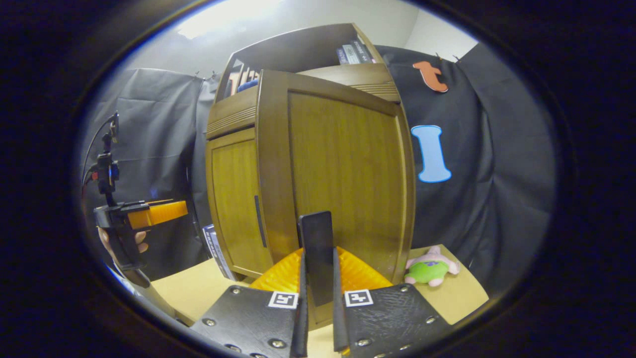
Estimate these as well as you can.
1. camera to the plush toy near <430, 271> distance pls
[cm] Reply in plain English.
Around 35.8 cm.
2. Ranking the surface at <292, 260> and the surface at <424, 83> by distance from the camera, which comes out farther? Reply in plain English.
The surface at <424, 83> is the more distant one.
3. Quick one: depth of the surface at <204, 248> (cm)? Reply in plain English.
Depth: 75.1 cm.
